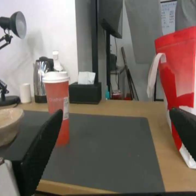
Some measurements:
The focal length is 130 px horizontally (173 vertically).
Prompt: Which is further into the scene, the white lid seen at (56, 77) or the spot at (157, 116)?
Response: the spot at (157, 116)

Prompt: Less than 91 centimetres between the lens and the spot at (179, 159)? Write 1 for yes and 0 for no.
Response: 1

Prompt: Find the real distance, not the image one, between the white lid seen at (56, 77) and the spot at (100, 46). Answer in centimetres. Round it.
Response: 98 centimetres

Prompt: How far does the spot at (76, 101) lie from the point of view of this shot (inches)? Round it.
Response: 36 inches

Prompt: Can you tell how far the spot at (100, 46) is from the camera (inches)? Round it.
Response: 52 inches

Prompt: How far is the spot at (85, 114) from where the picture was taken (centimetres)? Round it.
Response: 74 centimetres

